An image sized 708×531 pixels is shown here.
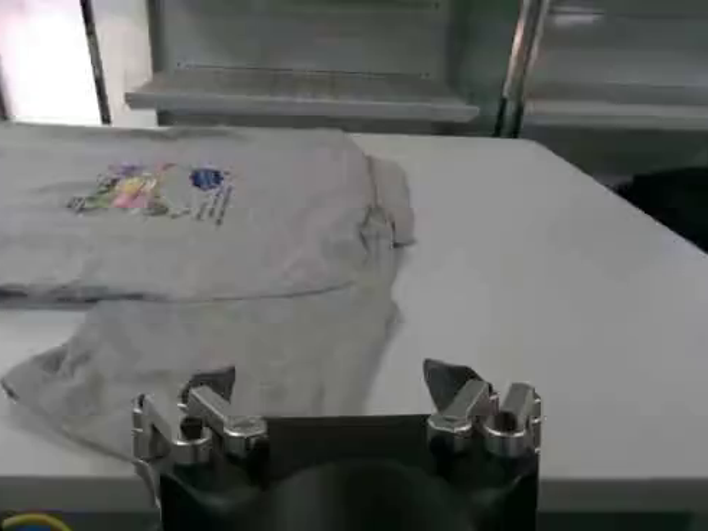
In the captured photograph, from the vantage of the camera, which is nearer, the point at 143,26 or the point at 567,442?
the point at 567,442

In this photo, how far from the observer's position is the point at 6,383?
0.23 m

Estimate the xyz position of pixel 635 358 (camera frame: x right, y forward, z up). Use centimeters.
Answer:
(17.4, 30.5, -5.8)

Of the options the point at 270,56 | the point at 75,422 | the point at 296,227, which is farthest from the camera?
the point at 270,56

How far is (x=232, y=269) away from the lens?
357 mm

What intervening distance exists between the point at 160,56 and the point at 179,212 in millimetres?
1259

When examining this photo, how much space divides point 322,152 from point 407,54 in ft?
3.46

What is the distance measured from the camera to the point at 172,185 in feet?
1.62

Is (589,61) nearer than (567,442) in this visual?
No

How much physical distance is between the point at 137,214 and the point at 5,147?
0.944 feet

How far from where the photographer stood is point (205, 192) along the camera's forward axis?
485 mm

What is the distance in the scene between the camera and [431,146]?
69.7 centimetres

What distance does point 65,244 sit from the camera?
369 mm

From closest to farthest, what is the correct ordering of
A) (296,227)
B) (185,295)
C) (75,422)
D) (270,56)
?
(75,422) < (185,295) < (296,227) < (270,56)

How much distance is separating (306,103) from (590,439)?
3.613 ft

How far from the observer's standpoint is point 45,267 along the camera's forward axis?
0.34 metres

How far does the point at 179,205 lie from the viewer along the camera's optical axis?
452 millimetres

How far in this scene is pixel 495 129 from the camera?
4.014 ft

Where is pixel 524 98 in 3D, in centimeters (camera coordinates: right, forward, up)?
(39.8, 115.6, 39.1)

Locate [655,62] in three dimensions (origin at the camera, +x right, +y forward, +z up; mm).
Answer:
(972, 1613, 654)

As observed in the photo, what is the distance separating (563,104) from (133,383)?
4.593 feet

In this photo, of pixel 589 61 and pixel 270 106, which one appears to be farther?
pixel 589 61

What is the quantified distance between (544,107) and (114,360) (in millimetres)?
1322
